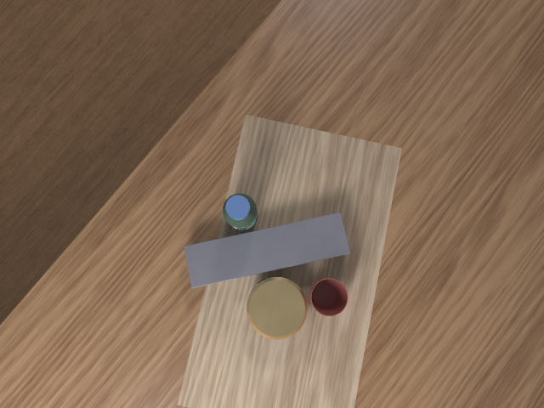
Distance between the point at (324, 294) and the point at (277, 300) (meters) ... 0.08
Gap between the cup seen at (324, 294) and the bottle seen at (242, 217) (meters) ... 0.12
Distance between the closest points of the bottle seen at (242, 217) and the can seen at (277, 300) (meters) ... 0.08
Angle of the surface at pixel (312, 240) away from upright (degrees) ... 90
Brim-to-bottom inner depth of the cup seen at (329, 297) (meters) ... 0.05
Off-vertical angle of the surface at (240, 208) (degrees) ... 90
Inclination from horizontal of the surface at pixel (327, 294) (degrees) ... 0
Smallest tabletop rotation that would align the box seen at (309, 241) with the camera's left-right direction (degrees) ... 12
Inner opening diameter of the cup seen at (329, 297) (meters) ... 0.05
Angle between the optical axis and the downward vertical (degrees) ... 7
